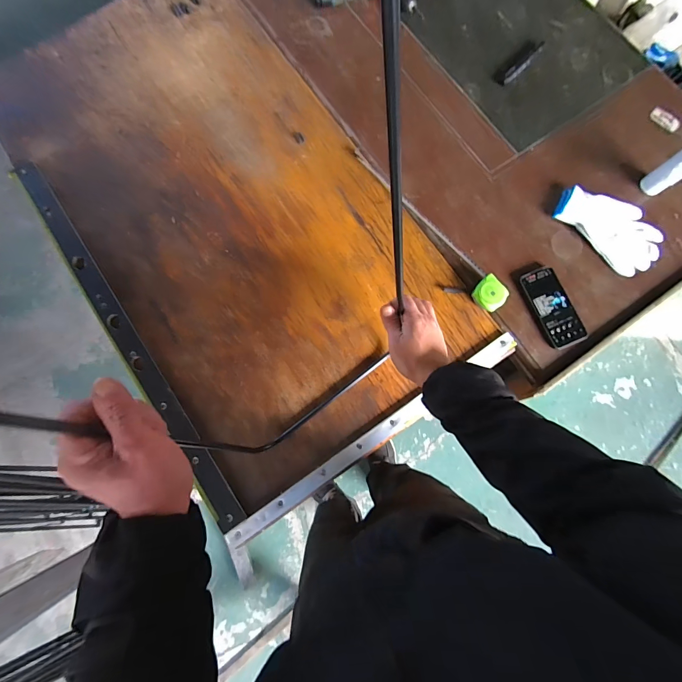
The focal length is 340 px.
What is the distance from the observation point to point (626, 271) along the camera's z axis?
685 millimetres

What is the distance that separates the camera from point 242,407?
2.154ft

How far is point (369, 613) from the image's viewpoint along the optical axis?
291 mm

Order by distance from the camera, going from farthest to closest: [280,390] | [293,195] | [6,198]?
[6,198], [293,195], [280,390]

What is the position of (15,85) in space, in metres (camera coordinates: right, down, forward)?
(-0.719, -0.565, 0.748)

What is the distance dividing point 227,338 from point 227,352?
0.094 ft

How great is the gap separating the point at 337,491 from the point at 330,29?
136.0 centimetres

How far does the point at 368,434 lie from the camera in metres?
0.631

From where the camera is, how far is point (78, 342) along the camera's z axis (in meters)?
1.426

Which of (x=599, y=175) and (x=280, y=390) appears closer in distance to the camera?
(x=280, y=390)

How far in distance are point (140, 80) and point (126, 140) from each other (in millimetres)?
152

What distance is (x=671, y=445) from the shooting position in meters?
1.372

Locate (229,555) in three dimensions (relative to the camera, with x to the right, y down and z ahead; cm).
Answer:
(-41.8, 80.7, 127.5)

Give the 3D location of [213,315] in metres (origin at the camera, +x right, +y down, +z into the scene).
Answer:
(-0.255, -0.052, 0.679)

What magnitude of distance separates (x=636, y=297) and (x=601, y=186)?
259 millimetres

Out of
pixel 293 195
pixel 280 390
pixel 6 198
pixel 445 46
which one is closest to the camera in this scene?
pixel 280 390

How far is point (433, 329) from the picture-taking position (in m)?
0.512

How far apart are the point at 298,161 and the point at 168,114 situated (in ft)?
1.051

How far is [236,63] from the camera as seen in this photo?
2.537ft

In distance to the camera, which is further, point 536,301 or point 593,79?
point 593,79

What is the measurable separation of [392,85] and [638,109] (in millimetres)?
942

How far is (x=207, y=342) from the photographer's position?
673 millimetres
